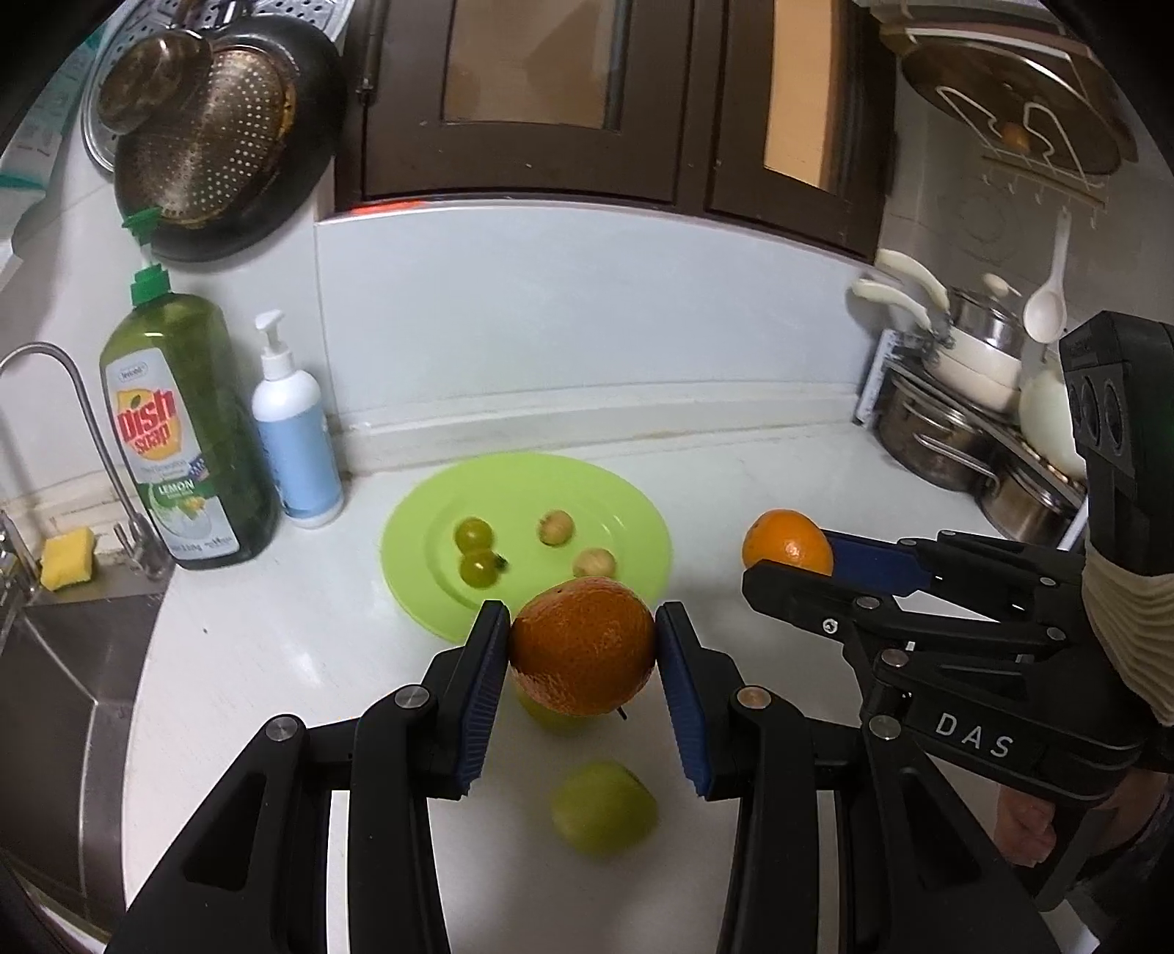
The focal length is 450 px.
For the rough-skinned orange, the width is 4 cm.
Going straight from the rough-skinned orange near (584, 646) to the white worktop near (734, 470) covers 42 cm.
distance from the green apple near (604, 806) to the lime-green plate near (632, 507) is roughly 26 cm
The camera is separated from the lime-green plate by 38 cm.
